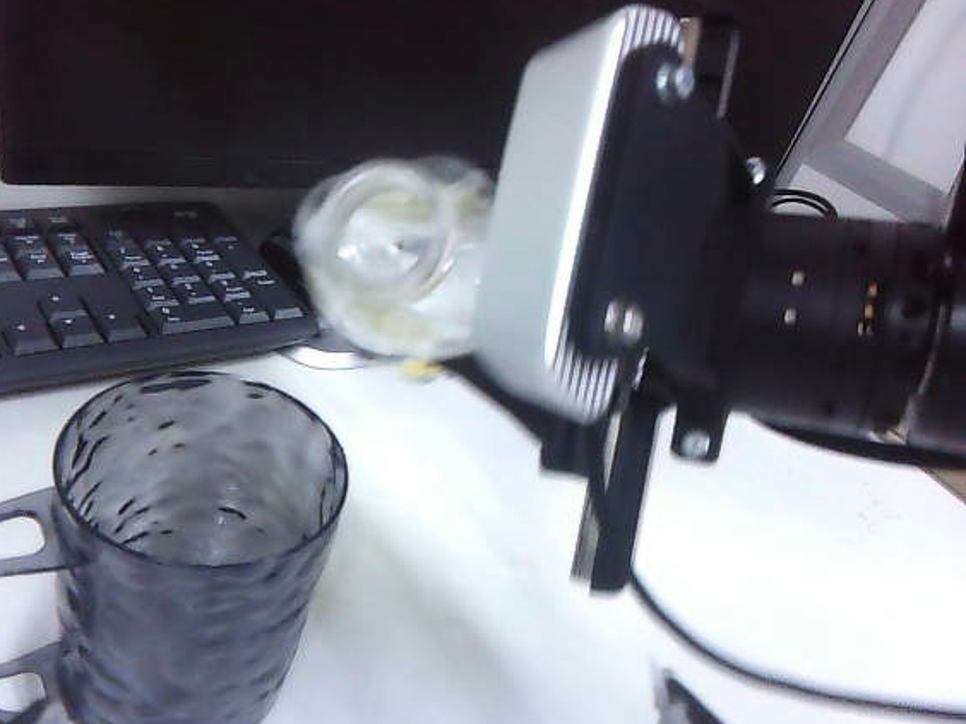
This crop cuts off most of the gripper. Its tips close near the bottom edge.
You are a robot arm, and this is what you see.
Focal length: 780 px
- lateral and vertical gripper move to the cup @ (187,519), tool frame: left: 6 cm, down: 6 cm
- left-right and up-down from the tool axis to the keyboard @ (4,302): left: 18 cm, down: 5 cm
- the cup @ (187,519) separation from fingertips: 14 cm
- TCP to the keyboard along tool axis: 26 cm
